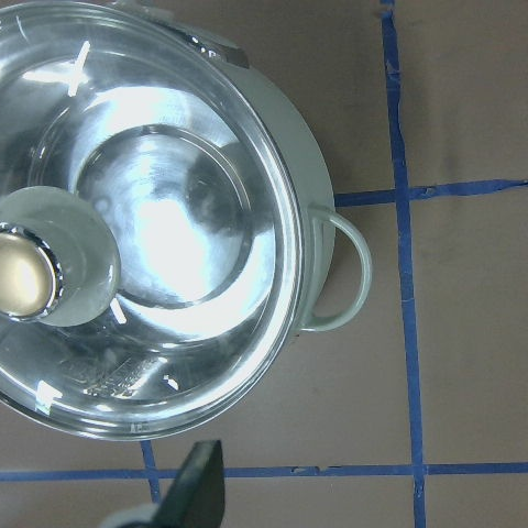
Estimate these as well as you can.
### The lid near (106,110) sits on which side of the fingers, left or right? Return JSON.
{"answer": "left"}

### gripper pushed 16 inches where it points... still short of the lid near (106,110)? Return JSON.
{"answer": false}

